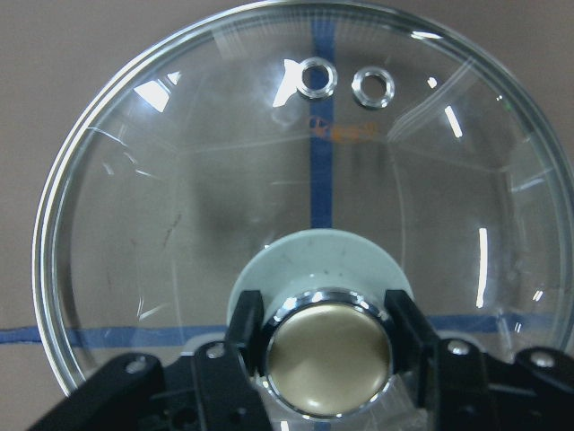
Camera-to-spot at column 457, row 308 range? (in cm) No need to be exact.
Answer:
20 cm.
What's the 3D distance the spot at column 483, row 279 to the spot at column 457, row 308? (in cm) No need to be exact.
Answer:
2 cm.
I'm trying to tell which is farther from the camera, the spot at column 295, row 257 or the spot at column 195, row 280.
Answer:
The spot at column 195, row 280.
